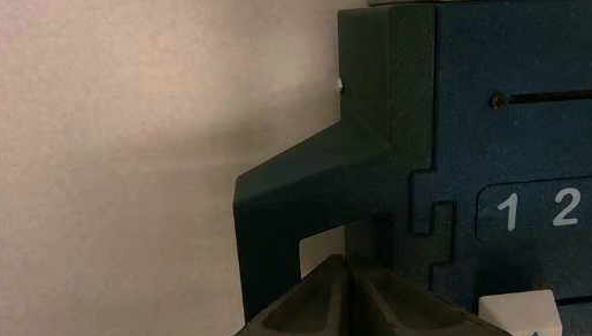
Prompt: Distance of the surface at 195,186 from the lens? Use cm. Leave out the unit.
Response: 16.8

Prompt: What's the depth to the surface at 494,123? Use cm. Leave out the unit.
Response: 10.8

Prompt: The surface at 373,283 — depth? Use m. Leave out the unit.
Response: 0.096

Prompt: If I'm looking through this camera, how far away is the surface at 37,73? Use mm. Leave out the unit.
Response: 154

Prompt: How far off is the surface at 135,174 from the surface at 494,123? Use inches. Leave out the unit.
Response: 4.5

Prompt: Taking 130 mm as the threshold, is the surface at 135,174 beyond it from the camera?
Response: yes

